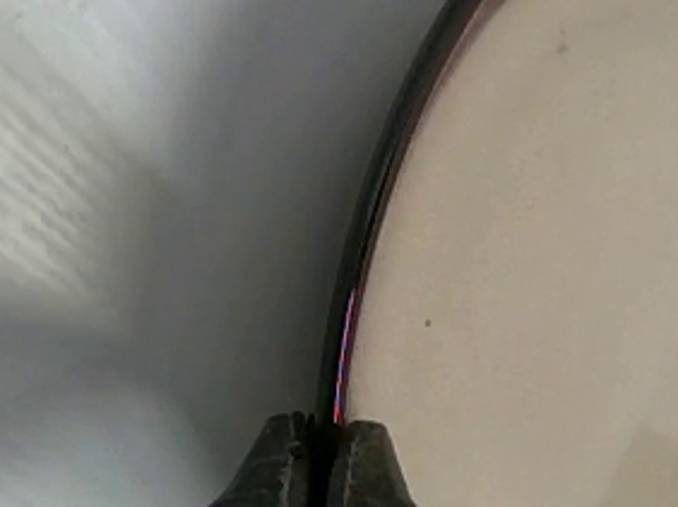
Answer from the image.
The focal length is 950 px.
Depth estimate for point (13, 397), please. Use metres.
About 0.144m from the camera.
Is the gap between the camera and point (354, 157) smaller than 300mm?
Yep.
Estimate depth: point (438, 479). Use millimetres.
Close to 183mm.
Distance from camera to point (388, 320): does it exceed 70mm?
Yep.
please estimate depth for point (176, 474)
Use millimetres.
166mm.
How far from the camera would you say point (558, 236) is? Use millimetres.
That's 198mm.
